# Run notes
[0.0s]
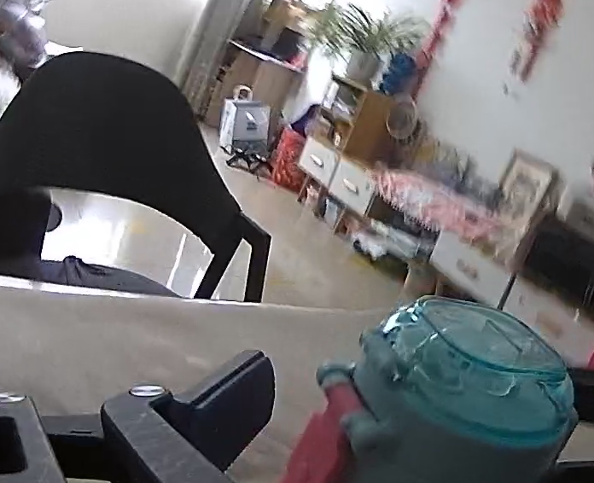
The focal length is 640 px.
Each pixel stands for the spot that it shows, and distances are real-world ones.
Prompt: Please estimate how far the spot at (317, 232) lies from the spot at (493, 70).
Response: Approximately 1.25m.

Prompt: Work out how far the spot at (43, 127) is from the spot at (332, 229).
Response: Around 2.57m, point to point.

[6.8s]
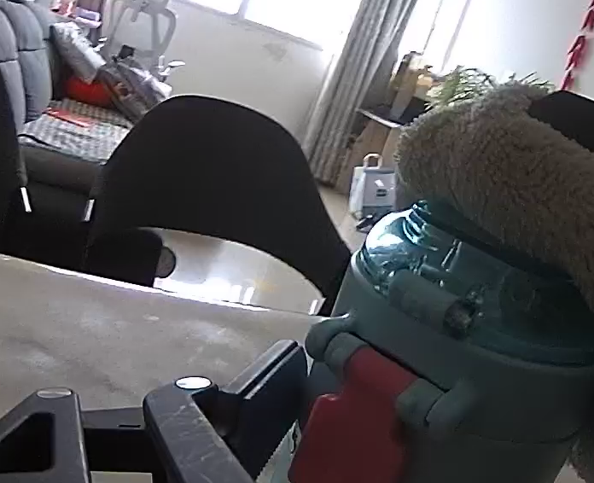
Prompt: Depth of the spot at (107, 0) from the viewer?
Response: 4.18m from the camera.

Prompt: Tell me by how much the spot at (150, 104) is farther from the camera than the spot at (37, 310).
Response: 2.66m more distance.

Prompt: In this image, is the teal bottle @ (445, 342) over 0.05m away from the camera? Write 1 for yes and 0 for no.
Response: 1

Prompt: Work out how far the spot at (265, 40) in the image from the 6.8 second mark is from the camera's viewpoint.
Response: Maybe 4.66m.

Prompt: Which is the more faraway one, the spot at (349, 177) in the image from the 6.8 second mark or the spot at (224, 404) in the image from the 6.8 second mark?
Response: It's the spot at (349, 177) in the image from the 6.8 second mark.

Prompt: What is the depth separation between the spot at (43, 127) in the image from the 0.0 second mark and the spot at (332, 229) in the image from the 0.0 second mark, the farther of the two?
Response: It's 2.49m deeper.

